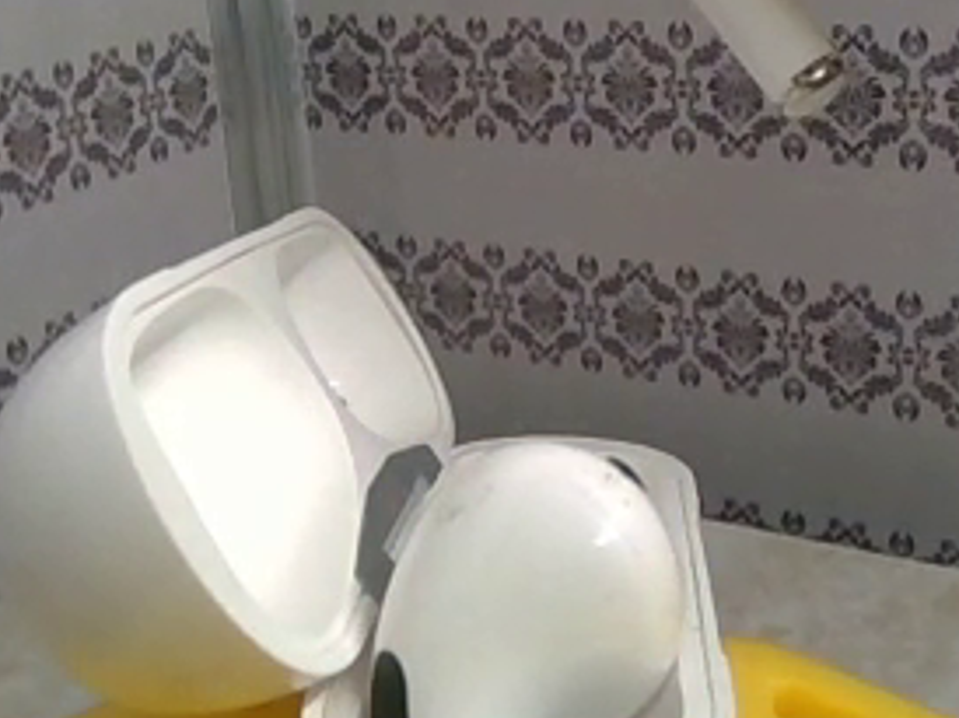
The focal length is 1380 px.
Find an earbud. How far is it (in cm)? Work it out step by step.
Position in the image: (530, 607)
Edge pixels: (386, 593), (682, 621)
Apparent span = √((682 − 386)² + (621 − 593)²) = 297 px
Real span ≈ 1.5 cm
Distance = focal length × real span / apparent span = 1380 × 1.5 / 297 = 7.0 cm
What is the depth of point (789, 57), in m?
0.10
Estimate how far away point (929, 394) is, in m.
0.69
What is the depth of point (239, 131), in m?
0.83
